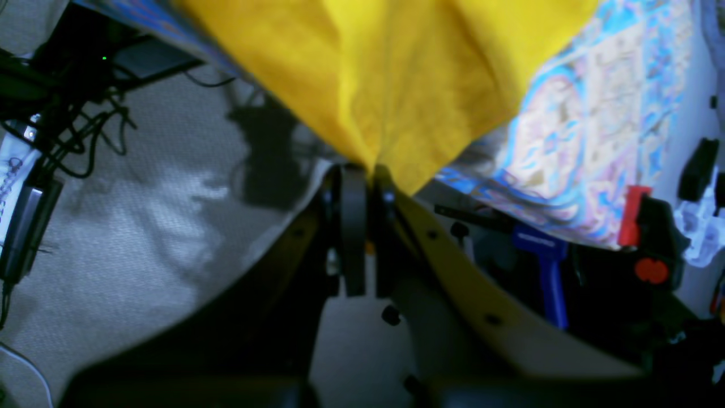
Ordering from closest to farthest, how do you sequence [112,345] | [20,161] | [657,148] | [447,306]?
[447,306] < [657,148] < [20,161] < [112,345]

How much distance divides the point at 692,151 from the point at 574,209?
32.0cm

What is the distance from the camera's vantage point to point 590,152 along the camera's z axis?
0.225 m

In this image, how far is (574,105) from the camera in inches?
7.86

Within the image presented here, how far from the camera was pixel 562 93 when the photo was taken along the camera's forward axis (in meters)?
0.189

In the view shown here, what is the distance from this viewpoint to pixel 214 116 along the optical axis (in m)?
0.732

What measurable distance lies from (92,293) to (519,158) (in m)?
0.859

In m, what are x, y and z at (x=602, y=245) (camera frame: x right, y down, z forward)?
(0.215, 0.036, 0.277)

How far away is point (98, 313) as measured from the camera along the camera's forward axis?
67.6 centimetres

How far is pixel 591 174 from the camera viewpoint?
23.1 cm

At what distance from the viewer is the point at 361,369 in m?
1.094

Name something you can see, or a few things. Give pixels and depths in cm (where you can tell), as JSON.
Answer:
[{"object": "red clamp", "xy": [631, 216], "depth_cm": 27.8}, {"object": "shirt", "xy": [397, 68]}]

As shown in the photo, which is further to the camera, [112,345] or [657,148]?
[112,345]

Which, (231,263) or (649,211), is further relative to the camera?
(231,263)

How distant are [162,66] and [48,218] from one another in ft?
1.239

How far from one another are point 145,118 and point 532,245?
766 mm

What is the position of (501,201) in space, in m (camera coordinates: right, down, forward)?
(0.109, -0.002, 0.244)

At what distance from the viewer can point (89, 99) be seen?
0.604 metres
